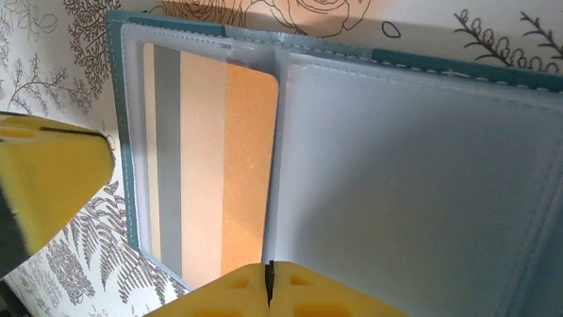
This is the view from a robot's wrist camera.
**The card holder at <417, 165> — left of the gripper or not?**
no

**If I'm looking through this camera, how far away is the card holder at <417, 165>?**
6.7 cm

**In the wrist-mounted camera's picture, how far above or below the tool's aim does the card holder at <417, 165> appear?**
up by 3.9 cm

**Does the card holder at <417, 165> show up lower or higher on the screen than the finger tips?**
higher

